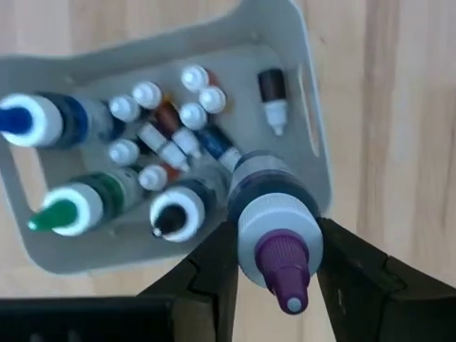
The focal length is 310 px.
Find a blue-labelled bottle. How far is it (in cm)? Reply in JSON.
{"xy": [43, 119], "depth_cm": 16.4}
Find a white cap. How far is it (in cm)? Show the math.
Position in the image: (211, 98)
Endpoints: (202, 89), (222, 109)
Size in the image = √((222 - 202)² + (109 - 89)²) = 28 px
True size ≈ 2.1 cm
Depth = focal length × true size / size in the image = 310 × 2.1 / 28 = 23.2 cm
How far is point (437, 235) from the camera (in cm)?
25.0
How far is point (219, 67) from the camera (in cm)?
24.0
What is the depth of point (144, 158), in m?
0.244
